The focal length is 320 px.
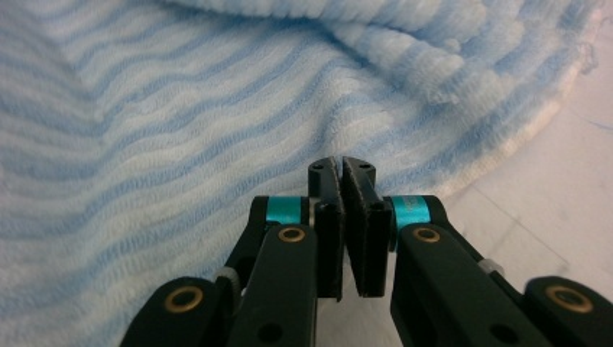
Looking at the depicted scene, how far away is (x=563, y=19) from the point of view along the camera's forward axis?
151 millimetres

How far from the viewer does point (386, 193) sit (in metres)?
0.098

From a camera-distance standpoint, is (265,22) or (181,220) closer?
(181,220)

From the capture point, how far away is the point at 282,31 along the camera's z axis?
0.149m

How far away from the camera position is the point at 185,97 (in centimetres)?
13.2

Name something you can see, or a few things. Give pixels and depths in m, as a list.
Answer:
- towel (179, 109): 0.130 m

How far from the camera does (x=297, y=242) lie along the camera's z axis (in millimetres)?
64

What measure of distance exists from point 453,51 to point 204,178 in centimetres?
11.9

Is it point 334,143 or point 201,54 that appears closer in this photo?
point 334,143

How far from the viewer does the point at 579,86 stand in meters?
0.138

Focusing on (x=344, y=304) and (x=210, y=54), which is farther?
(x=210, y=54)

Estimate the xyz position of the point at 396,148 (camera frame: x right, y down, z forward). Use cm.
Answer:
(3.1, -0.9, 10.8)

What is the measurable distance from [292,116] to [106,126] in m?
0.076

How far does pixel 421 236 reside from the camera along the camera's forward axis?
0.068m

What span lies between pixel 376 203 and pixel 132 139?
10.1 centimetres

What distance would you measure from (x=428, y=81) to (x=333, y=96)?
0.041 metres

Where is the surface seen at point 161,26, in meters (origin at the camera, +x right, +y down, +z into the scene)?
(-0.069, -0.070, 0.150)

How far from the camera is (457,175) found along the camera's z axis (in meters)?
0.116
